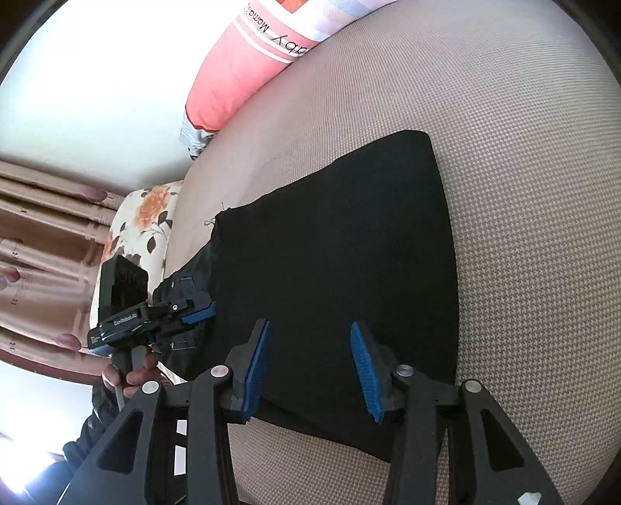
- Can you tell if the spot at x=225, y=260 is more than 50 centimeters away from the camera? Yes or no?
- no
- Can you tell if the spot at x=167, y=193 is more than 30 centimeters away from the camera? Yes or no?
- yes
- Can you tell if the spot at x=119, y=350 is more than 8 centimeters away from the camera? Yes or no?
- yes
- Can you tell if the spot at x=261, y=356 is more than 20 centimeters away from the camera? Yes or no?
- no
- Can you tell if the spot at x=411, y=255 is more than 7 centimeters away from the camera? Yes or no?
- yes
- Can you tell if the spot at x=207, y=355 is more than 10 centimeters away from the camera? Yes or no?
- yes
